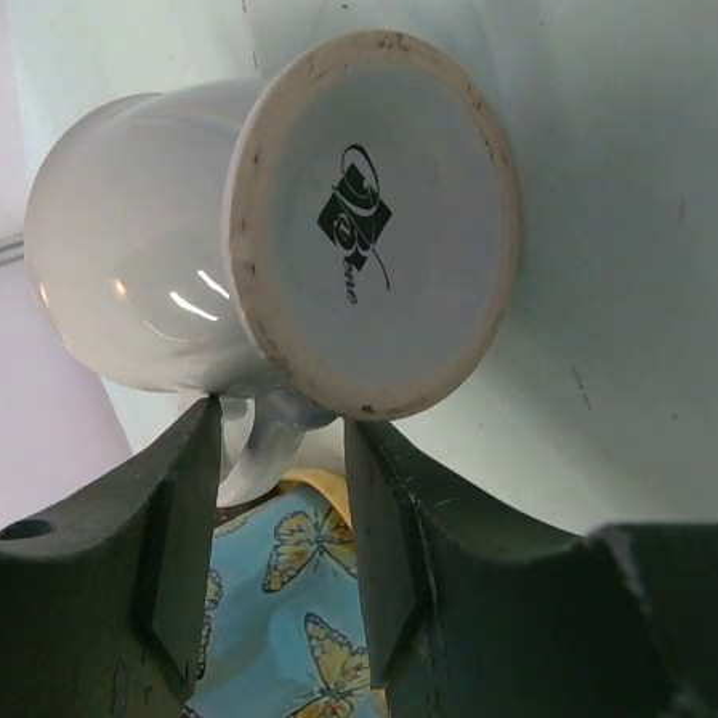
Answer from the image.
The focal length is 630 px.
Suppose the image is rotated 180 degrees. Which of the handle or the mug would end up nearer the bottom edge?
The mug.
If this photo were rotated 180 degrees, which would then sit nearer the top edge, the mug or the handle?
The handle.
